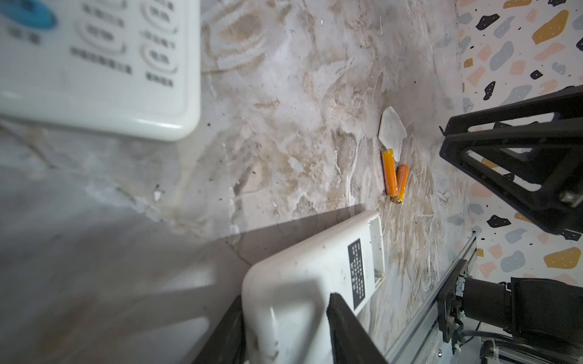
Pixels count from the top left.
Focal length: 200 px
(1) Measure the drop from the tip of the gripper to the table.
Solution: 1.7 centimeters.
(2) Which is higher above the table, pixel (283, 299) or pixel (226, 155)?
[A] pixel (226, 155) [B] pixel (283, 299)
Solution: B
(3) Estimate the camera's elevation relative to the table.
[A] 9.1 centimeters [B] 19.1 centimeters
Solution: A
